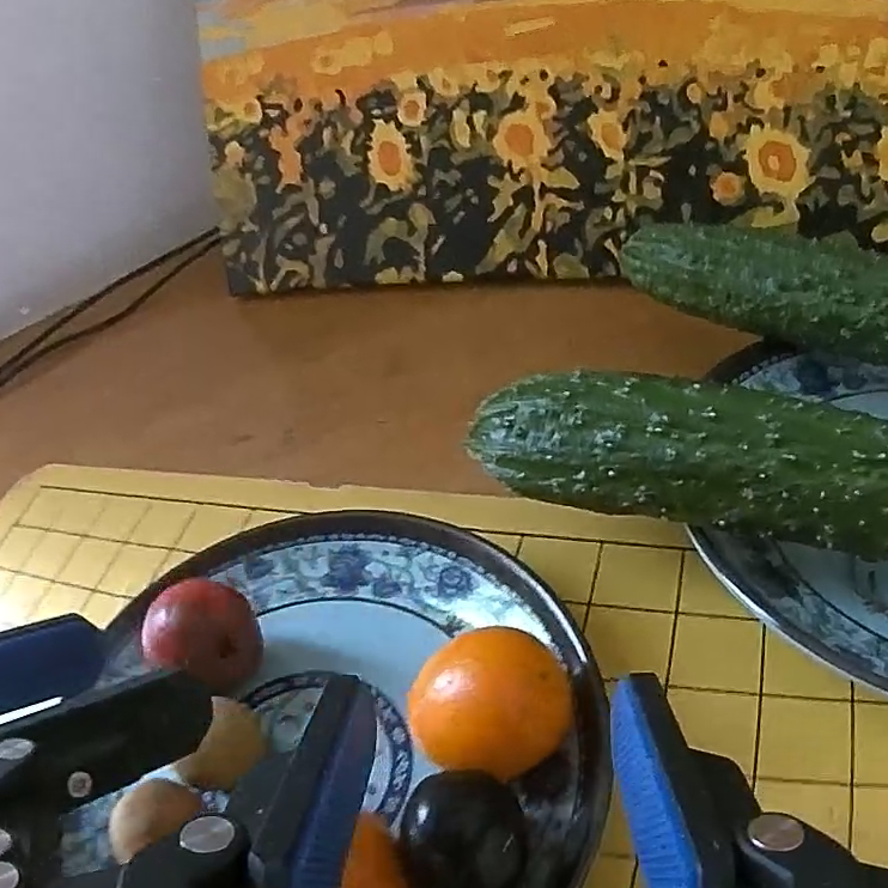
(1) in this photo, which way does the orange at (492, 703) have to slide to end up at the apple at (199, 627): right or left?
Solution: left
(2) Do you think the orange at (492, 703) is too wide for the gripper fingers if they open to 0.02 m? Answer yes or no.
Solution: yes
